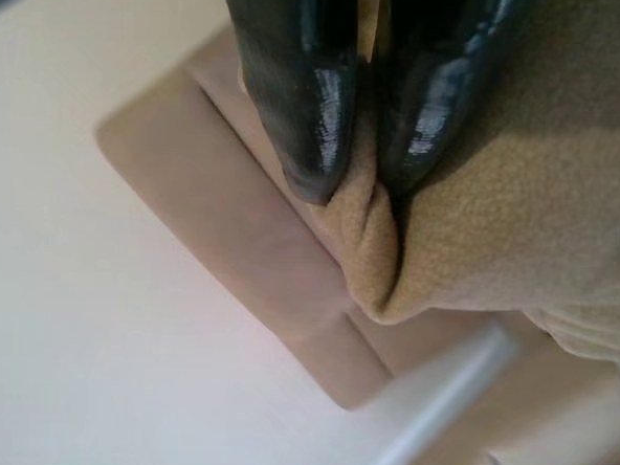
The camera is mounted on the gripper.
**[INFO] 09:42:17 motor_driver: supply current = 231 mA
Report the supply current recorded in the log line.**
231 mA

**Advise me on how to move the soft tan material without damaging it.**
Grip a fold firmly and lift slowly.

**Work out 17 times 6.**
102

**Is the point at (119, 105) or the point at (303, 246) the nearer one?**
The point at (303, 246).

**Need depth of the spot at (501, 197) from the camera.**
7.5 cm.

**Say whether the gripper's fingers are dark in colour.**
Yes, the gripper's fingers are dark.

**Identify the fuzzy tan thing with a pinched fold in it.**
It is a piece of soft fabric.

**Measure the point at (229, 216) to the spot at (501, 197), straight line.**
75.8 cm.

